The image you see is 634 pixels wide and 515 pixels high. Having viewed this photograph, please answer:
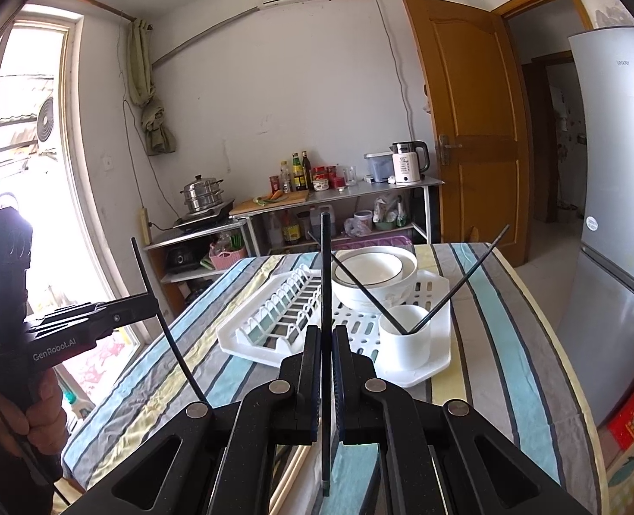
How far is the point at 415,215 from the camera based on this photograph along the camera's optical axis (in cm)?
170.7

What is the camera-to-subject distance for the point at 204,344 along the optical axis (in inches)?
17.79

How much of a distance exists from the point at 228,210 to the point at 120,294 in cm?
89.0

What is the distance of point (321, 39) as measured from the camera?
1380 millimetres

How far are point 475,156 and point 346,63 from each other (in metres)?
1.05

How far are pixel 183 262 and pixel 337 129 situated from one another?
4.443 feet

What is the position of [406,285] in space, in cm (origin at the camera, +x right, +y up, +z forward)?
(13.8, -4.3, 39.3)

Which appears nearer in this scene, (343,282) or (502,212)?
(343,282)

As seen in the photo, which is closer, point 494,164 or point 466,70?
point 466,70

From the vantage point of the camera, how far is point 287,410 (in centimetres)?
6.9

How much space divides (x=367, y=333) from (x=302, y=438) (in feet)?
1.17

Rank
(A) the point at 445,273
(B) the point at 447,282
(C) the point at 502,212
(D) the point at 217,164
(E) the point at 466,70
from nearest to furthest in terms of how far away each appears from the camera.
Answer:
(B) the point at 447,282
(A) the point at 445,273
(E) the point at 466,70
(C) the point at 502,212
(D) the point at 217,164

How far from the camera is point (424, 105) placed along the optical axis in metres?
1.55

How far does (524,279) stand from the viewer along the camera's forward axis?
1.48m

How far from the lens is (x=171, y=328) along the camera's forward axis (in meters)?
0.53

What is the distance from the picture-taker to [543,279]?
4.637ft

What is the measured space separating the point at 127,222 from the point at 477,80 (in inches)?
90.55

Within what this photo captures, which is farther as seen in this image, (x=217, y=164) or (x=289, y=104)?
(x=217, y=164)

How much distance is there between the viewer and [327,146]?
5.528 feet

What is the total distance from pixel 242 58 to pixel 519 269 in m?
2.56

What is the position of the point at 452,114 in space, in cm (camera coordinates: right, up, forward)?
(78.5, 84.7, 124.5)

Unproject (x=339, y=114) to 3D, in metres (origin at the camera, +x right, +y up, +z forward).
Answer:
(0.144, 0.966, 1.600)

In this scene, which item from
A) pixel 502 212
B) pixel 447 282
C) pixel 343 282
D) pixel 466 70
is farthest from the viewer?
pixel 502 212
